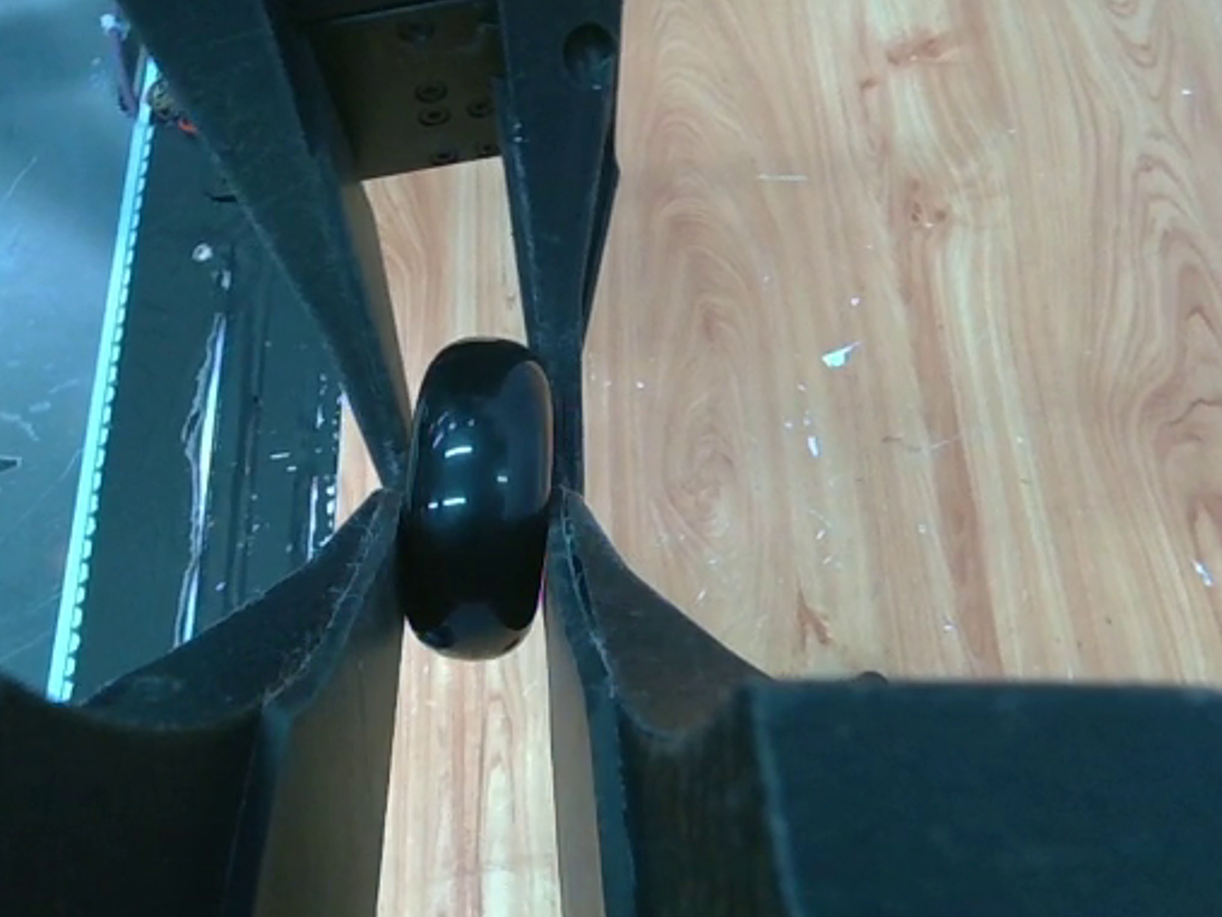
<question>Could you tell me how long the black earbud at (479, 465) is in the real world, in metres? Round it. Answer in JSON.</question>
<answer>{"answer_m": 0.05}</answer>
